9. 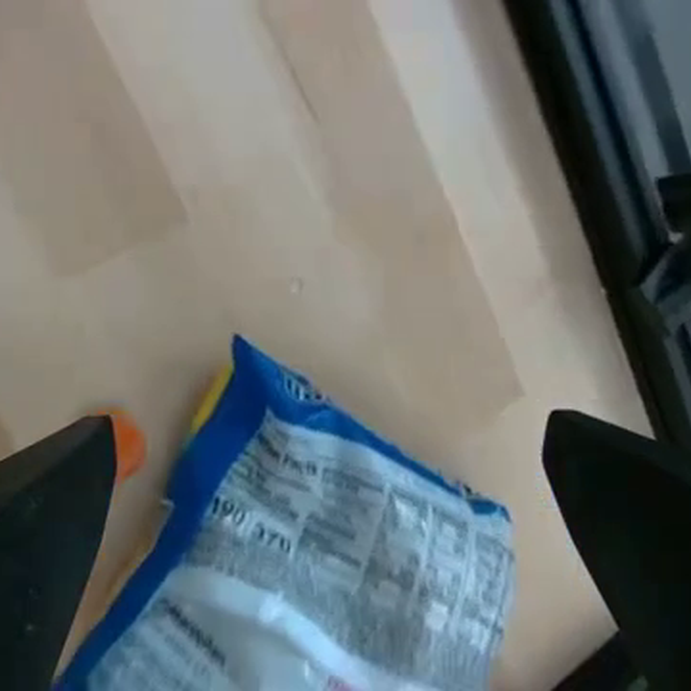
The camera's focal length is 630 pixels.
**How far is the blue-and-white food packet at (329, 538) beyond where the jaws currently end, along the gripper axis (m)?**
Around 0.054 metres

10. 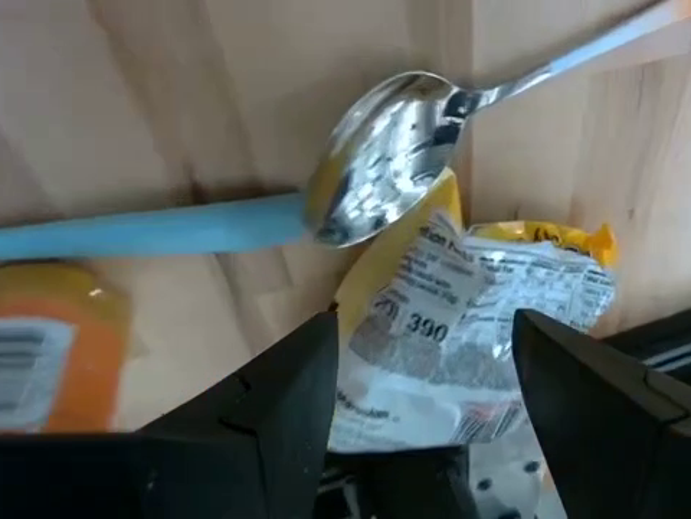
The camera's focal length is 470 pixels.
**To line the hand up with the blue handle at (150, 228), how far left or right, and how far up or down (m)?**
0.083 metres left and 0.015 metres up

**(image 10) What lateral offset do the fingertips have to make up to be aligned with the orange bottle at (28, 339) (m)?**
0.113 metres left

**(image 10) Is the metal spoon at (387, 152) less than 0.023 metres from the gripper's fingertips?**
No

